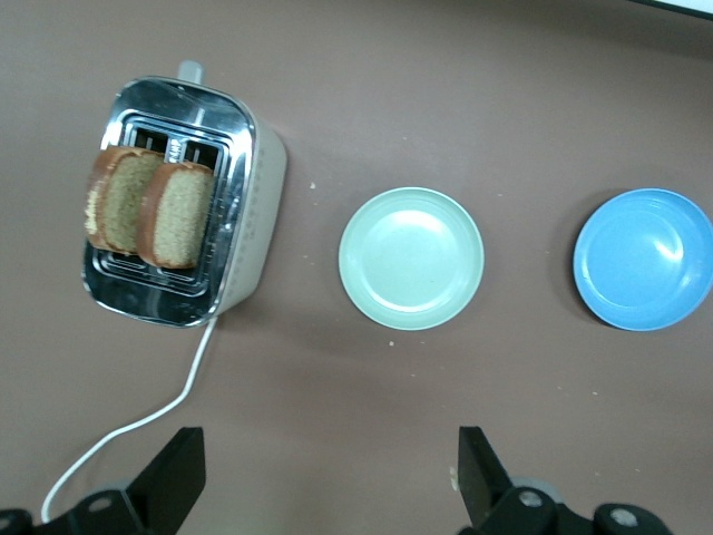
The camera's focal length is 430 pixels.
Question: Which lies at a shorter distance from the camera: the silver toaster or the mint-green plate?
Answer: the silver toaster

Question: Is the mint-green plate more than 100 millimetres in width? Answer yes or no.
Answer: yes

